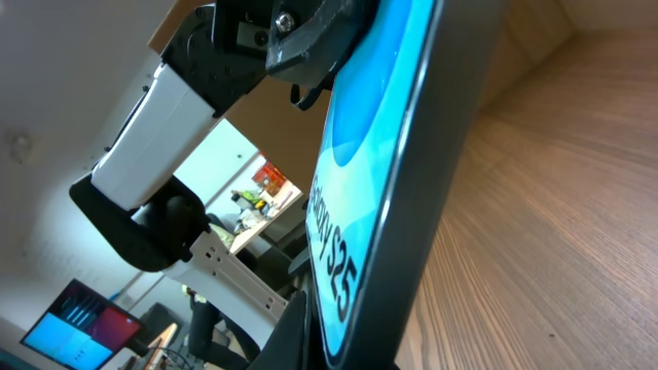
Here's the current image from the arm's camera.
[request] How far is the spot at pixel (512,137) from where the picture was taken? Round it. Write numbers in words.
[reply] sixty-nine centimetres
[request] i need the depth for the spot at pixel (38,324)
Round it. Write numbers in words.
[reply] one hundred thirty-seven centimetres
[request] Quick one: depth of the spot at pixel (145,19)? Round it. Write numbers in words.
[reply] two hundred sixteen centimetres
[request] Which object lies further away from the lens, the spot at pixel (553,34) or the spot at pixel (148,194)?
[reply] the spot at pixel (553,34)
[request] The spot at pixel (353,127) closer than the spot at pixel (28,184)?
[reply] yes
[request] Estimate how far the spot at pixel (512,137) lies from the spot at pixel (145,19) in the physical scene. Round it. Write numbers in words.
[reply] two hundred thirty-seven centimetres
